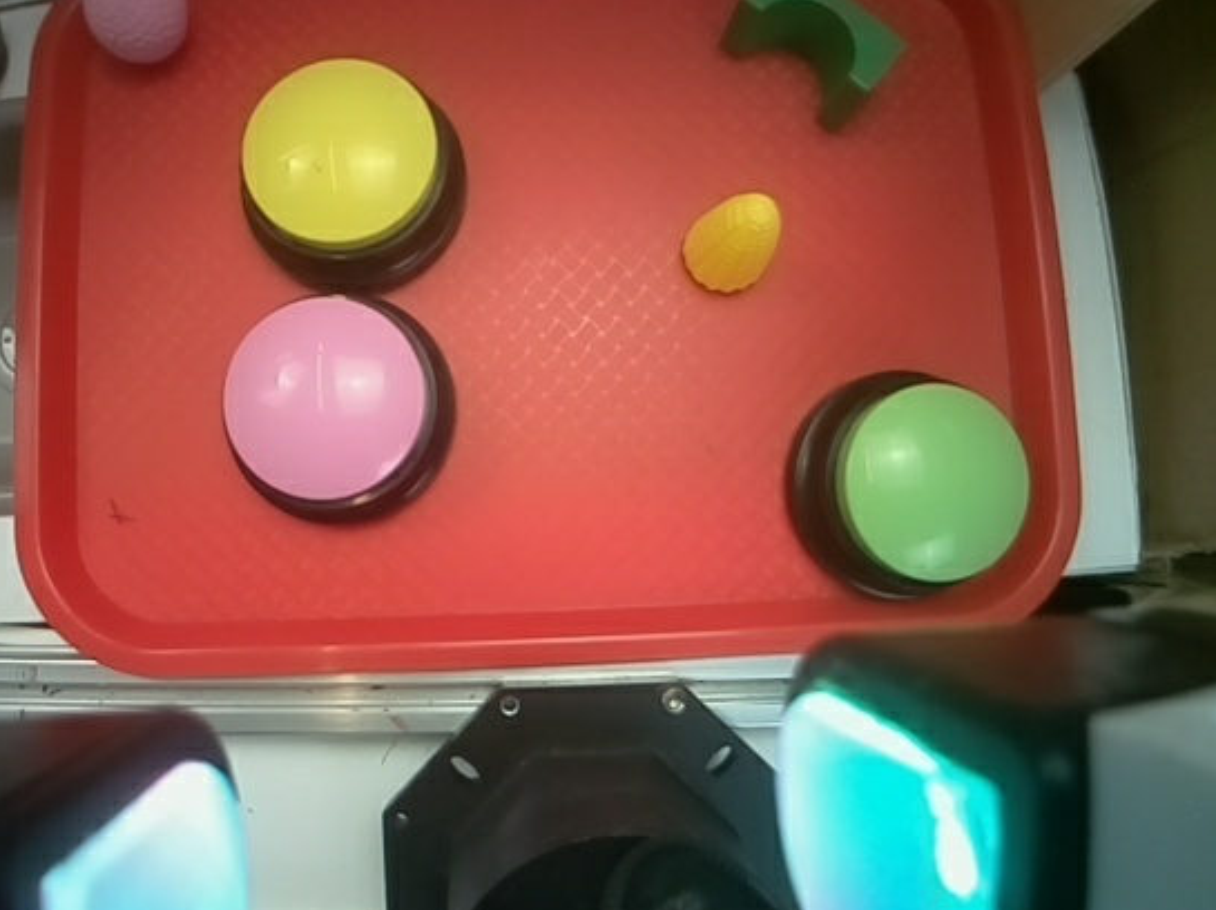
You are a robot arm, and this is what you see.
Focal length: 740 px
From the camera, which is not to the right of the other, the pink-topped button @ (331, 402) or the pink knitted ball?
the pink knitted ball

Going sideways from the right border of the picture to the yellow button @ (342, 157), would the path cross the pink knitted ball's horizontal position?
no

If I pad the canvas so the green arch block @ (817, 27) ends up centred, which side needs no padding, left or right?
left

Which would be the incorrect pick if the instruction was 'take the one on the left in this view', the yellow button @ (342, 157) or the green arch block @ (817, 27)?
the green arch block

